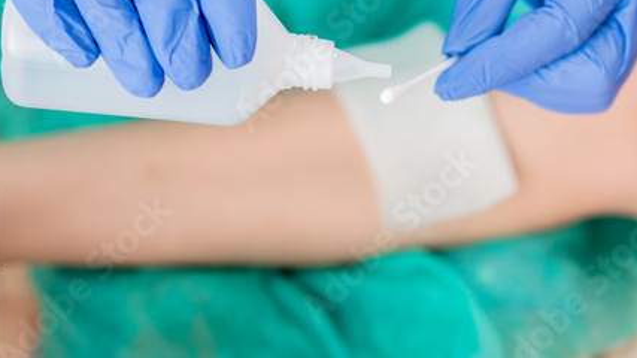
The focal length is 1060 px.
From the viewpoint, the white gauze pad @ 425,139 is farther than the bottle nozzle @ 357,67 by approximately 75 mm.
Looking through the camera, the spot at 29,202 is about 398 mm away.
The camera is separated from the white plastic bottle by 360 mm.
